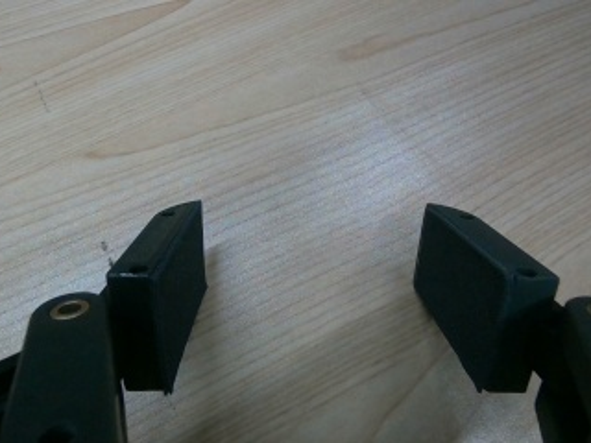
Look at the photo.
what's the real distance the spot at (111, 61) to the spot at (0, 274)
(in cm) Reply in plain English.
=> I get 7.9cm.
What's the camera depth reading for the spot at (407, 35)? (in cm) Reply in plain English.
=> It's about 14.7cm away.
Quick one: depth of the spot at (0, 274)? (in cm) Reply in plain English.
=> It's about 10.3cm away.
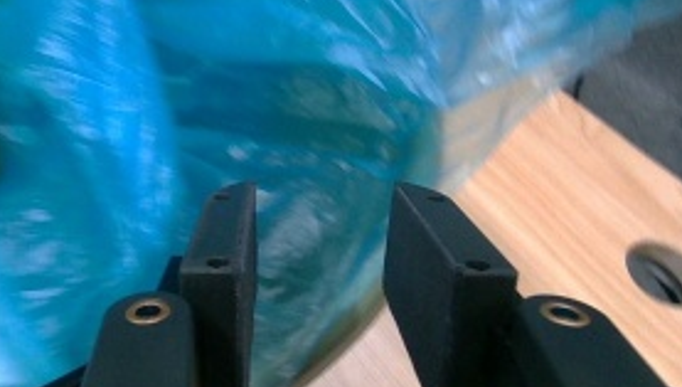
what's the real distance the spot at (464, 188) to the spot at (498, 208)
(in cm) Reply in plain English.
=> I get 2.8cm.
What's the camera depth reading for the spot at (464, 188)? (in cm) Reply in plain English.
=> It's about 41.1cm away.
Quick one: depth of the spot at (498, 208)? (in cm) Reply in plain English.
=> It's about 40.4cm away.
